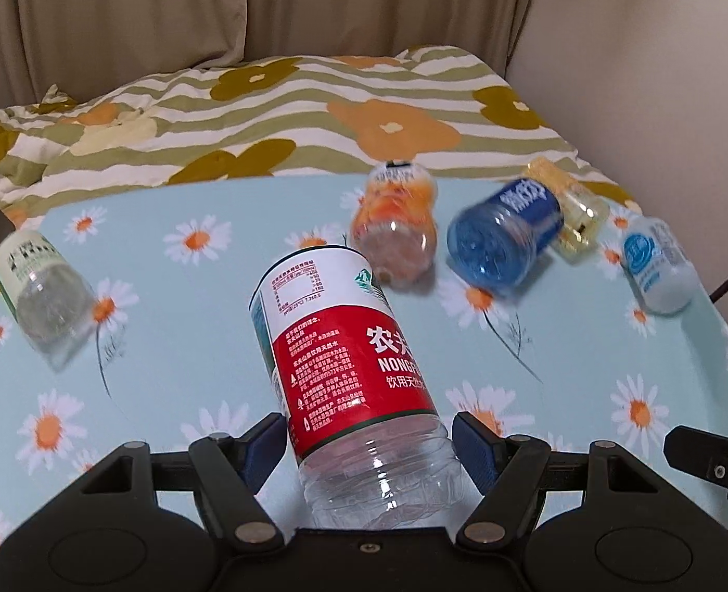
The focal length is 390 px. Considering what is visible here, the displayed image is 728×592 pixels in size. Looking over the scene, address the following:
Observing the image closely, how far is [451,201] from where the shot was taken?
350 mm

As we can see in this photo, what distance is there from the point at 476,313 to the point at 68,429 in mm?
293

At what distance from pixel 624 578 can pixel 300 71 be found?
3.584 ft

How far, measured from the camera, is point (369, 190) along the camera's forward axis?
279mm

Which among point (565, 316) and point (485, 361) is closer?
point (485, 361)

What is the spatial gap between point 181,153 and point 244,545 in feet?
2.767

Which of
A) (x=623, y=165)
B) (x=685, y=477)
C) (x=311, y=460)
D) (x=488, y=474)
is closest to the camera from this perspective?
(x=488, y=474)

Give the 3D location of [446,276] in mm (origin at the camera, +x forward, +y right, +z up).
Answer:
(287, 61, 15)

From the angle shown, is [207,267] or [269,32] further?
[269,32]

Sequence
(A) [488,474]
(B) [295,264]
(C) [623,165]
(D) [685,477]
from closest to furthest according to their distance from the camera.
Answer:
1. (A) [488,474]
2. (B) [295,264]
3. (D) [685,477]
4. (C) [623,165]

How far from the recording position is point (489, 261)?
264 mm

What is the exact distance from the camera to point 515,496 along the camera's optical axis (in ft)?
0.224

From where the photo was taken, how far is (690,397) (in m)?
0.231

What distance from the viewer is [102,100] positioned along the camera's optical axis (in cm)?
91.0

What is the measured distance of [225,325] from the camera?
0.809 feet

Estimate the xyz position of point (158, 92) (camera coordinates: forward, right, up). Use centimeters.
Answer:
(93.2, -61.1, 62.4)

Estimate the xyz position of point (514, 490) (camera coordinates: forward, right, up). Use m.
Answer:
(0.071, 0.032, -0.041)

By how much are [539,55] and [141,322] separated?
134.5cm

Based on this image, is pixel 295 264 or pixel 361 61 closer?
pixel 295 264

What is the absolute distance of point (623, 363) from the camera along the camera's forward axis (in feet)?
0.818

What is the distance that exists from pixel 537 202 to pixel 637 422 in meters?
0.178

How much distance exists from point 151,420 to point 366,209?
19.1cm

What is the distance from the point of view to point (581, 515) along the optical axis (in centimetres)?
5.6
